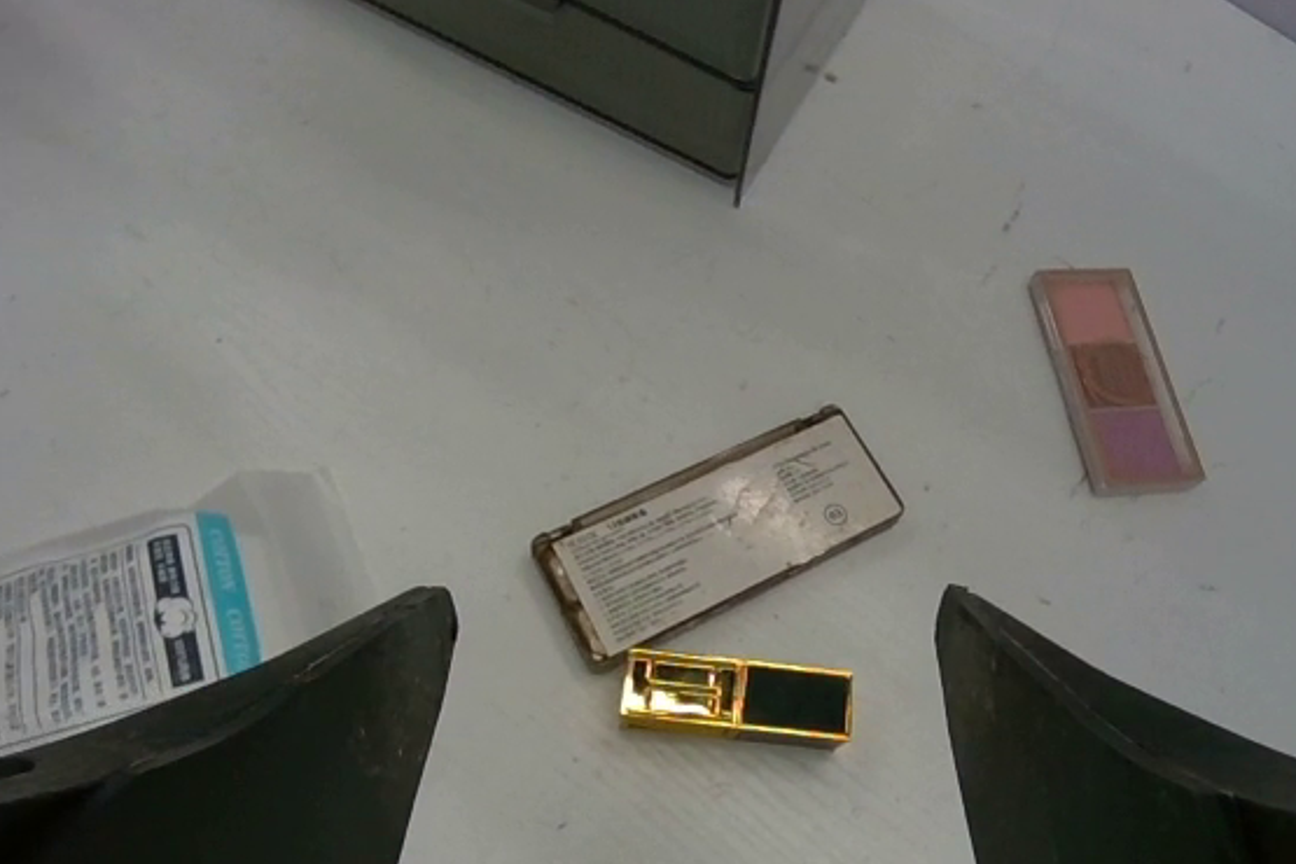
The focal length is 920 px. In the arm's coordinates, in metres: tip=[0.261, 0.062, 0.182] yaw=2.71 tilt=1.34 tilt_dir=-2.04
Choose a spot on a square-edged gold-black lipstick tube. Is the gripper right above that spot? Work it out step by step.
Square-edged gold-black lipstick tube: at (713, 697)
Where the gripper would land: (631, 783)
Offset right in the picture ≈ 0.023 m
Offset up in the picture ≈ 0.024 m
Picture right, in the arm's axes = (cos(yaw), sin(yaw)) = (cos(2.71), sin(2.71)) = (-0.908, 0.418)
Picture up, in the arm's axes = (-sin(yaw), cos(yaw)) = (-0.418, -0.908)
Move = offset right · picture right + offset up · picture up = 0.023 · (-0.908, 0.418) + 0.024 · (-0.418, -0.908) = (-0.031, -0.012) m
Goal = tip + move = (0.261, 0.062) + (-0.031, -0.012) = (0.230, 0.050) m
Distance to move = √((-0.031)² + (-0.012)²) = 0.033 m
Lined up (within 0.02 m)? 0.033 ≥ 0.02, so no
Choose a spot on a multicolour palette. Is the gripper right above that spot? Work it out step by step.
Multicolour palette: at (1133, 435)
Where the gripper would land: (631, 783)
Offset right in the picture ≈ 0.196 m
Offset up in the picture ≈ 0.141 m
Picture right, in the arm's axes = (cos(yaw), sin(yaw)) = (cos(2.71), sin(2.71)) = (-0.908, 0.418)
Picture up, in the arm's axes = (-sin(yaw), cos(yaw)) = (-0.418, -0.908)
Move = offset right · picture right + offset up · picture up = 0.196 · (-0.908, 0.418) + 0.141 · (-0.418, -0.908) = (-0.237, -0.046) m
Goal = tip + move = (0.261, 0.062) + (-0.237, -0.046) = (0.024, 0.016) m
Distance to move = √((-0.237)² + (-0.046)²) = 0.241 m
Lined up (within 0.02 m)? 0.241 ≥ 0.02, so no
